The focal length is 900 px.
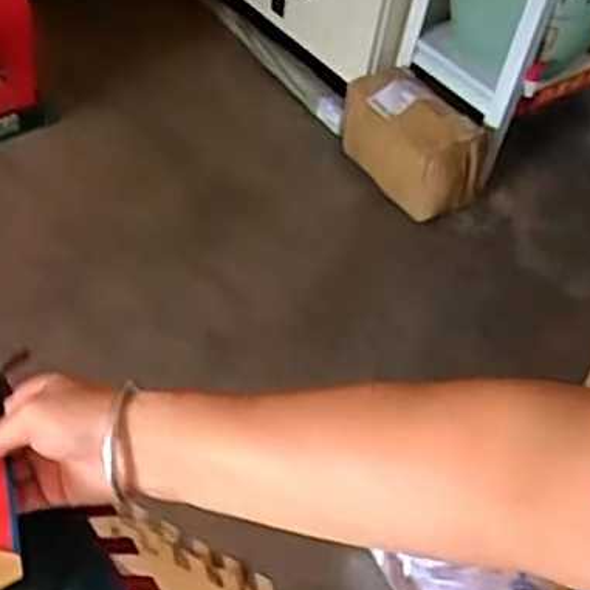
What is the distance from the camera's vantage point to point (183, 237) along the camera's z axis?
5.606 ft

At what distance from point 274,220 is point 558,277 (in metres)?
0.563

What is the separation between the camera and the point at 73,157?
5.967 feet

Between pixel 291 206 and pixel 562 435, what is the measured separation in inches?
55.49

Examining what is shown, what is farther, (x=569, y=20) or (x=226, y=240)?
(x=226, y=240)

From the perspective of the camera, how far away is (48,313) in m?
1.561

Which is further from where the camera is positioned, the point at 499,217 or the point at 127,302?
the point at 499,217

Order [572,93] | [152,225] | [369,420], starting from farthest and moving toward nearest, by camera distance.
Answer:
[572,93], [152,225], [369,420]

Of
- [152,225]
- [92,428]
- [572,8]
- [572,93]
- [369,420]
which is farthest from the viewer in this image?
[572,93]

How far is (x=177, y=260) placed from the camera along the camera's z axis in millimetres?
1686

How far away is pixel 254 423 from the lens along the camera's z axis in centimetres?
45.8

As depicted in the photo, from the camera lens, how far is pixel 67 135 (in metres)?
1.800

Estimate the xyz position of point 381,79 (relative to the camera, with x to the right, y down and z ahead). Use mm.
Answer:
(170, -422, 1747)

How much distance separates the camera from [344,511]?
42.8 centimetres

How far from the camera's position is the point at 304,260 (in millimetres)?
1730

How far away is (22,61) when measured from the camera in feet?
5.870

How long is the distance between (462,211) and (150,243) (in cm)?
63.1

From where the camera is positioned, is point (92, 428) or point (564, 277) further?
point (564, 277)

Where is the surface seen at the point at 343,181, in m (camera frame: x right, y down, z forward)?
(0.097, -0.229, 1.814)

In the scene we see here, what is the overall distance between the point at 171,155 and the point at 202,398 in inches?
55.07

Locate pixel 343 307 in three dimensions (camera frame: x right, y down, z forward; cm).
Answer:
(9.2, 2.3, 174.5)

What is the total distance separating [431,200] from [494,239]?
0.148 metres

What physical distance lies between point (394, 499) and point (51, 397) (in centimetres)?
20.5
